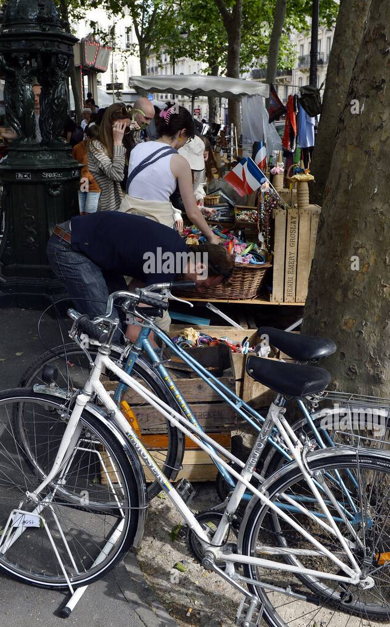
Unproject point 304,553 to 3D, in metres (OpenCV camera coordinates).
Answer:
(0.42, 0.93, 2.78)

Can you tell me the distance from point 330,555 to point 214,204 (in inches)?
237

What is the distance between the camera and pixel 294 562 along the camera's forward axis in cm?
291

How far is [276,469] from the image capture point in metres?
2.97

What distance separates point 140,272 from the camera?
155 inches

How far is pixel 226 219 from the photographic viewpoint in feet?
22.4

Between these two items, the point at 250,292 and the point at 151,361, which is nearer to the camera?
the point at 151,361

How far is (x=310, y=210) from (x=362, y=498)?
2884 millimetres

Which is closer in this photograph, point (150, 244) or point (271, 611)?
point (271, 611)

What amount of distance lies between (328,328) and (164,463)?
1.06 metres

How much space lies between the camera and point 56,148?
6.96 metres

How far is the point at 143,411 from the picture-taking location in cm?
377

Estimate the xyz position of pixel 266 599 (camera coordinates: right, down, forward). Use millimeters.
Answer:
(286, 1144, 2887)

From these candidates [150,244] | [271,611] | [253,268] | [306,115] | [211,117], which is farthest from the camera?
[211,117]

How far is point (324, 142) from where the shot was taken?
8.07 meters

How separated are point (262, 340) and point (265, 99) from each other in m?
17.3

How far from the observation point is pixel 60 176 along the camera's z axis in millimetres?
6854

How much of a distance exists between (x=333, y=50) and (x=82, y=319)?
6423 mm

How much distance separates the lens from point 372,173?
3.09 metres

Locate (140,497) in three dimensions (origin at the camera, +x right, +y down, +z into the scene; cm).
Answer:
(-23, 76, 294)

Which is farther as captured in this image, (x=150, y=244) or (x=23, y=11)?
(x=23, y=11)

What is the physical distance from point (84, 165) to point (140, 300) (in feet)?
25.5

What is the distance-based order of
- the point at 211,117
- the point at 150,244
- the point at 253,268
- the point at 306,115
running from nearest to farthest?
the point at 150,244
the point at 253,268
the point at 306,115
the point at 211,117
